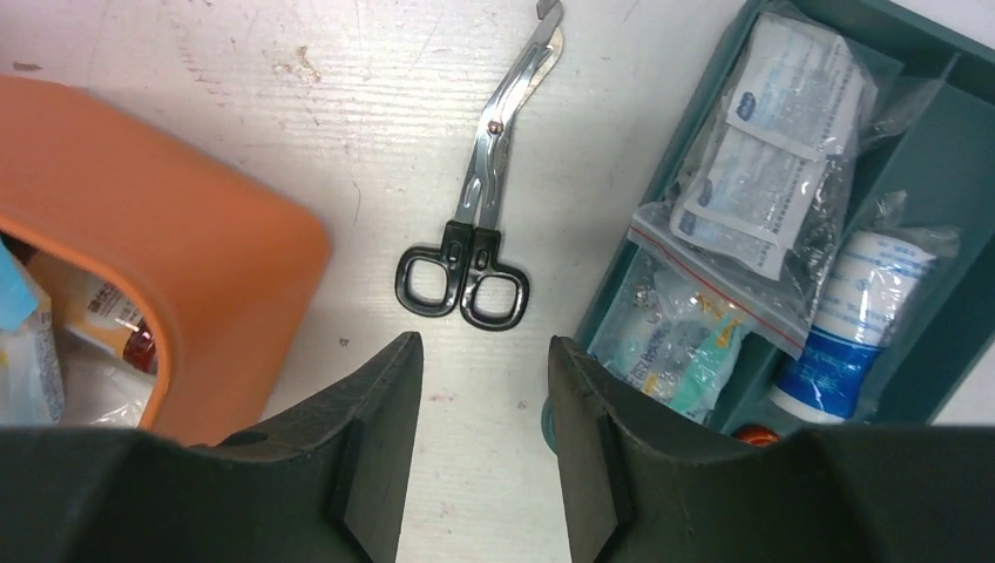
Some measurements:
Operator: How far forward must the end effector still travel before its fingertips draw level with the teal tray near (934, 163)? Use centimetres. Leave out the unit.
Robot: 9.2
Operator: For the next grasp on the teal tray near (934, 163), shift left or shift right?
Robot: right
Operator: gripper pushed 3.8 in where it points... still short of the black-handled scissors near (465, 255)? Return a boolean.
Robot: False
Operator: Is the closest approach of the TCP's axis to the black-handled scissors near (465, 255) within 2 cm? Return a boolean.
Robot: False
